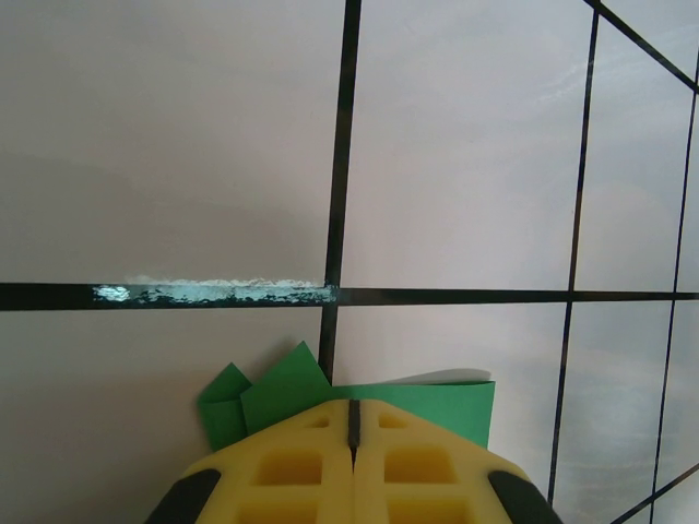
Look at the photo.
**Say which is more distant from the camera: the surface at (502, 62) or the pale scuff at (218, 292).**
Measured from the camera, the farther of the surface at (502, 62) and the pale scuff at (218, 292) is the surface at (502, 62).

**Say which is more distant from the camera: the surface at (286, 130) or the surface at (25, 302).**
Measured from the camera, the farther of the surface at (286, 130) and the surface at (25, 302) is the surface at (286, 130).

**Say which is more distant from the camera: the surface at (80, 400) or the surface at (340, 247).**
Measured from the camera, the farther of the surface at (80, 400) and the surface at (340, 247) is the surface at (340, 247).

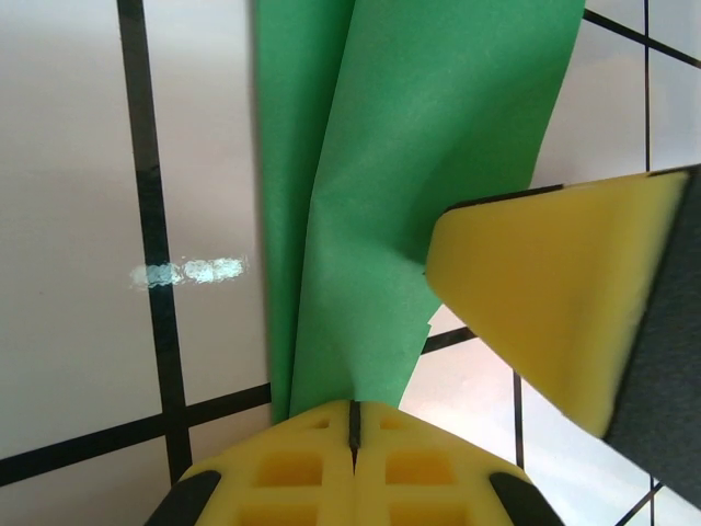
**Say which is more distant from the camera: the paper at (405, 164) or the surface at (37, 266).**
Measured from the camera, the farther of the paper at (405, 164) and the surface at (37, 266) is the paper at (405, 164).

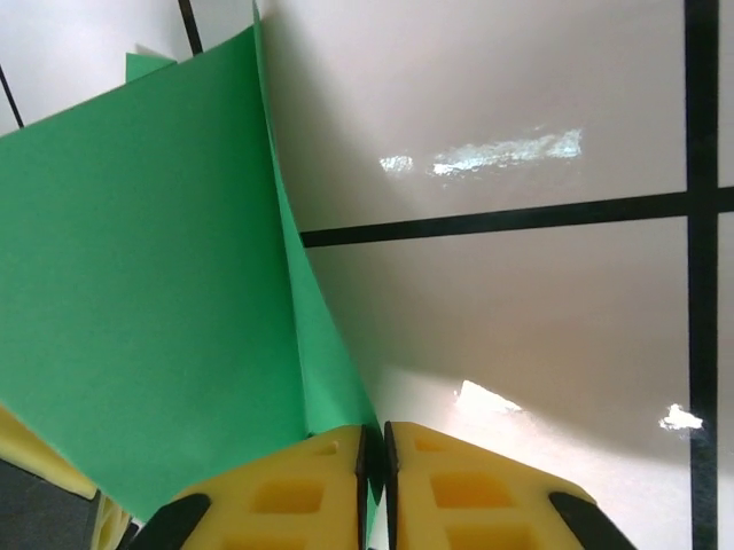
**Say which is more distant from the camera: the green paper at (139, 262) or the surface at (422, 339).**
Measured from the camera, the farther of the green paper at (139, 262) and the surface at (422, 339) is the surface at (422, 339).

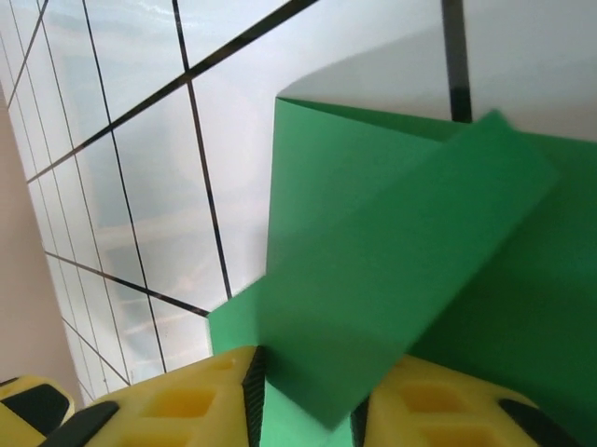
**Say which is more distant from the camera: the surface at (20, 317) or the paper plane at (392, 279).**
Measured from the camera, the farther of the surface at (20, 317) and the paper plane at (392, 279) is the surface at (20, 317).

